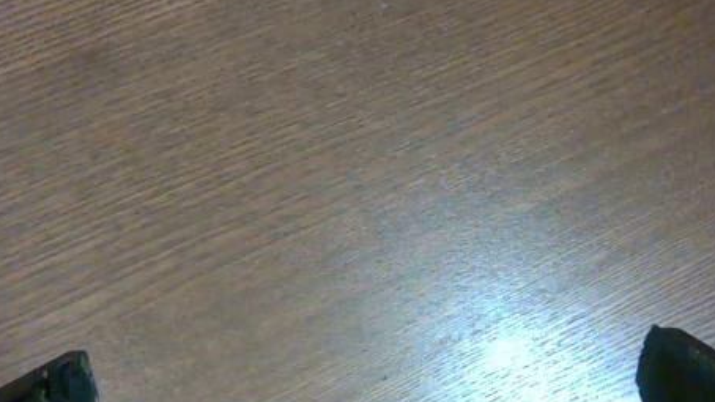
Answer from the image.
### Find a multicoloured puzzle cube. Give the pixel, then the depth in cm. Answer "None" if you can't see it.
None

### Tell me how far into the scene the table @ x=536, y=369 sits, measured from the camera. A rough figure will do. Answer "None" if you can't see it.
26 centimetres

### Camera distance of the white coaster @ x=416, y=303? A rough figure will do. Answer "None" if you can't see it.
None

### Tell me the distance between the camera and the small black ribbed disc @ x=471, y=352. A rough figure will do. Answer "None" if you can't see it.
None

